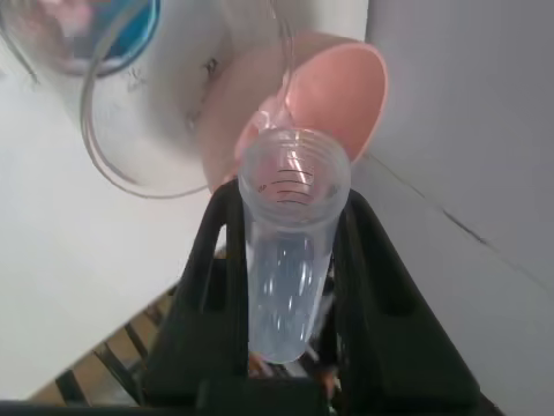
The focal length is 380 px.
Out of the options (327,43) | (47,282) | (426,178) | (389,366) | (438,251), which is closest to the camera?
(389,366)

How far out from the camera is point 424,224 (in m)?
0.470

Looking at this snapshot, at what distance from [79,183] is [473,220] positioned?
36.8 centimetres

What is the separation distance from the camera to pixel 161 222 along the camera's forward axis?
31.8cm

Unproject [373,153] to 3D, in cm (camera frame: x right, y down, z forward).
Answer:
(11.6, -6.6, 46.2)

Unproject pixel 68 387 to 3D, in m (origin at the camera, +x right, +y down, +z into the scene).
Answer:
(-0.445, 0.383, 0.765)

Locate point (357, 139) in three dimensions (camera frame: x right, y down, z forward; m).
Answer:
(0.065, -0.056, 0.313)

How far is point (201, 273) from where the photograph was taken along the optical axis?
0.293 feet

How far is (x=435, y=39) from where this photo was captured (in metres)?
0.296

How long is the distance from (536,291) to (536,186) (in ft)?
0.448

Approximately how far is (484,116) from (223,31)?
0.214 m

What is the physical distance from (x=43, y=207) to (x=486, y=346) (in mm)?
555

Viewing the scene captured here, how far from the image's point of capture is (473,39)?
273 millimetres

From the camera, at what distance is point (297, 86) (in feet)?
0.981

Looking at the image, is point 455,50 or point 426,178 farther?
point 426,178

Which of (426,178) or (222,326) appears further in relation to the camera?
(426,178)

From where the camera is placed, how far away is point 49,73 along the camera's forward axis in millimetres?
182

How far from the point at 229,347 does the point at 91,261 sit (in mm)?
259

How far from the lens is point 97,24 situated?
7.19 inches

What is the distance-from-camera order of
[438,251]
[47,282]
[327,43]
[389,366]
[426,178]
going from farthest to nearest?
[438,251] → [426,178] → [47,282] → [327,43] → [389,366]

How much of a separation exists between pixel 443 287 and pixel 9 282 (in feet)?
1.637

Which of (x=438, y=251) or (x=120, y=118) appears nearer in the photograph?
(x=120, y=118)

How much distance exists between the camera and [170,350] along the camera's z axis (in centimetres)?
7.1
